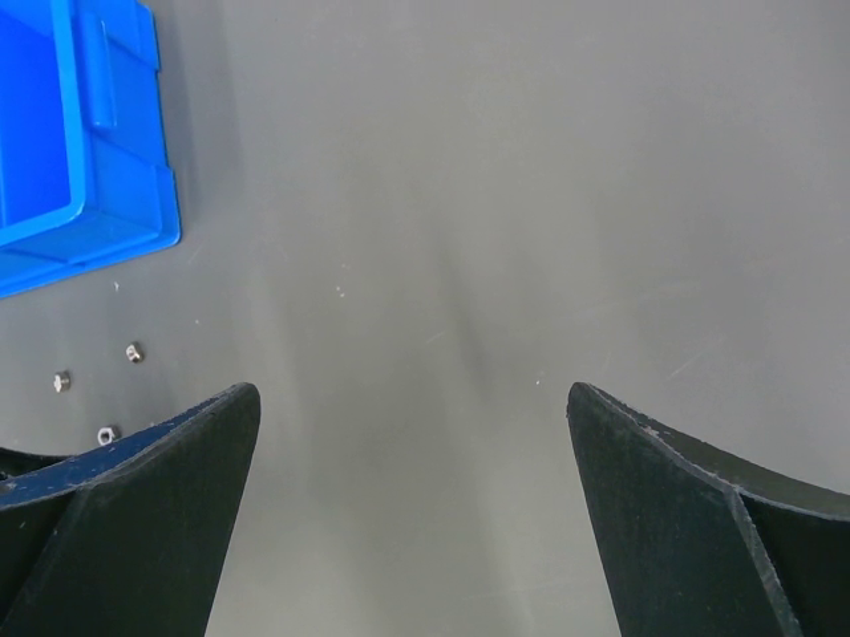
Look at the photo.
Would someone who claims the blue tray located at (86, 179) lies right of the image centre be mistaken? Answer: yes
If a grasp were aimed at the exact centre of this view, on which side of the blue tray located at (86, 179) would the gripper close, right or left? Answer: right
